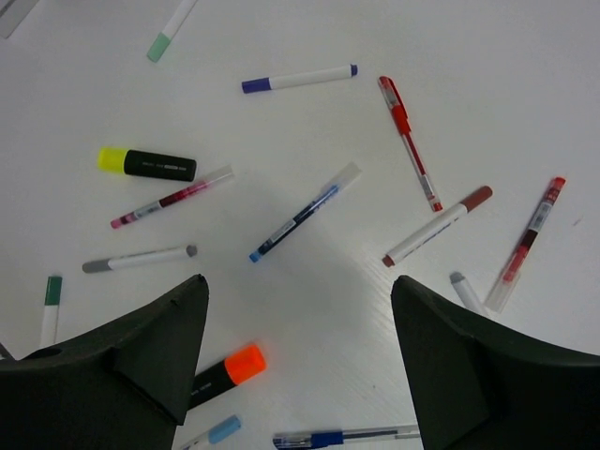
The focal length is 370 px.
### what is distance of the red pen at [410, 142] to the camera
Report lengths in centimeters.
The camera is 36.6 centimeters from the red pen at [410, 142].

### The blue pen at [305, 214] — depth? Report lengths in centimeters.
I'd estimate 36.6 centimeters.

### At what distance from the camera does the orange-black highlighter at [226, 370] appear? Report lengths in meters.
Somewhere near 0.346 meters.

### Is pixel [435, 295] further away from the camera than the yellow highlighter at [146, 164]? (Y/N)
N

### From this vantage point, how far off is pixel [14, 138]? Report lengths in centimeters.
About 42.1 centimeters.

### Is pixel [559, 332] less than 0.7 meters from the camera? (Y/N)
Y

